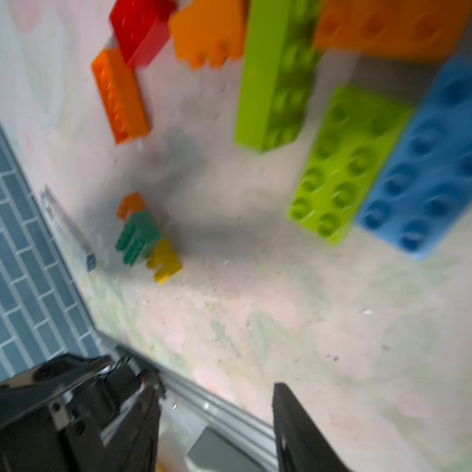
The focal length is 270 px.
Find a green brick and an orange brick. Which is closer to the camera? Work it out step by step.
Green brick: at (366, 120), depth ≈ 10.8 cm
Orange brick: at (115, 76), depth ≈ 21.6 cm
Comparison: 10.8 < 21.6
Closer: green brick
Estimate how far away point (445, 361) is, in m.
0.142
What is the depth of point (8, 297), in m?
0.686
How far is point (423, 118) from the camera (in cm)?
9.6
